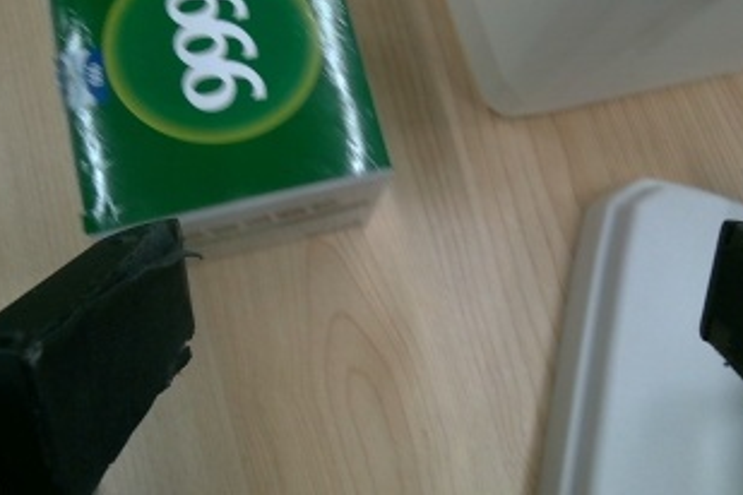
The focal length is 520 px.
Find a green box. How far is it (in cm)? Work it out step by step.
Position in the image: (229, 140)
Opposite edges: (66, 97), (357, 49)
Size in pixels = √((357 − 66)² + (97 − 49)²) = 295 px
Real size ≈ 7.4 cm
Depth = focal length × real size / size in pixels = 520 × 7.4 / 295 = 13.0 cm
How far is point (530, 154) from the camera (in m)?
0.225
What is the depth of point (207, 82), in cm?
13.2
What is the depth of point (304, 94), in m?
0.135
